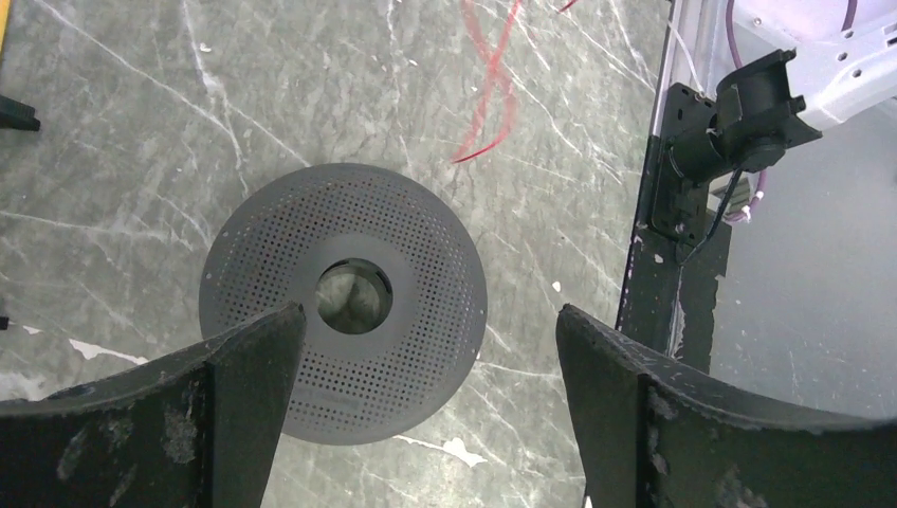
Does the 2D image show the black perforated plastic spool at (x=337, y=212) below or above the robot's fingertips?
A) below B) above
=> B
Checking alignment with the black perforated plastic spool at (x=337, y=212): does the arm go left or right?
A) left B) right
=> A
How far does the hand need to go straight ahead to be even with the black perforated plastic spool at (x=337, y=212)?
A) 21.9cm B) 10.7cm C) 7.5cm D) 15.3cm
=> D
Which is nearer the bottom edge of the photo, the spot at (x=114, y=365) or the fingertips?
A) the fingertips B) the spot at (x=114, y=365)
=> B
